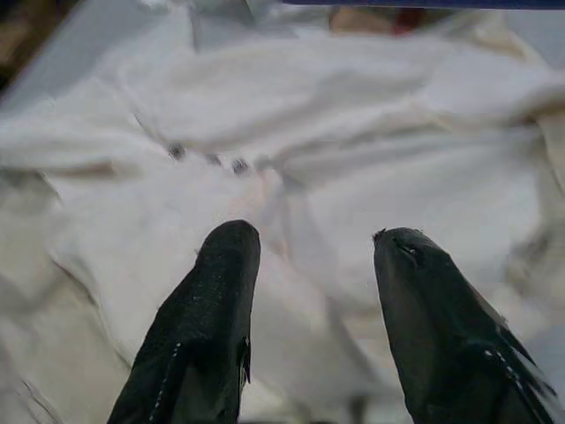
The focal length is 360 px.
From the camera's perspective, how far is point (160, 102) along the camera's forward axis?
1.045 feet

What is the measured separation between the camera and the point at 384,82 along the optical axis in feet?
0.802

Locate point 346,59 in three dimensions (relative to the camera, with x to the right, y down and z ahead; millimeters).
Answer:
(43, -109, 252)

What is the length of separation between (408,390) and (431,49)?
0.242 m

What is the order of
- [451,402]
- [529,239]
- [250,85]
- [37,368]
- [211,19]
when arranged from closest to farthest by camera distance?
[451,402] < [529,239] < [37,368] < [250,85] < [211,19]

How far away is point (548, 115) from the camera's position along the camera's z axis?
0.686 feet

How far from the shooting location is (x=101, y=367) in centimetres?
20.3

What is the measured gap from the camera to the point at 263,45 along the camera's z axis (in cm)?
28.2

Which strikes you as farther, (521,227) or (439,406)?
(521,227)

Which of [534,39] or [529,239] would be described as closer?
[529,239]

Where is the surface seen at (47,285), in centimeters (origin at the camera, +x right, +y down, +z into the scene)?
(-17.5, 5.3, 26.3)

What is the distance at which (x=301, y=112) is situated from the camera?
255 mm

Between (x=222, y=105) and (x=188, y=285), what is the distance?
0.237 metres

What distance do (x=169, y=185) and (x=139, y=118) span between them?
102 millimetres

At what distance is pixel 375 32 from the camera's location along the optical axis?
254 millimetres

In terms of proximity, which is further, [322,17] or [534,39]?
[322,17]

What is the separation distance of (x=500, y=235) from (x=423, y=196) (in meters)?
0.045

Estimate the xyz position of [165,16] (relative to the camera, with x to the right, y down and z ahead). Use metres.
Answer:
(-0.147, -0.243, 0.438)

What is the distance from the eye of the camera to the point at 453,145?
21.9cm

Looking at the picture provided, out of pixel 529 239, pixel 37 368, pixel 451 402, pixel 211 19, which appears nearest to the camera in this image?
pixel 451 402

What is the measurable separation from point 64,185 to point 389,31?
278 mm

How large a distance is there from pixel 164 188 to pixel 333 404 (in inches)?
6.47

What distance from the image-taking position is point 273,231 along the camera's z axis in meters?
0.209
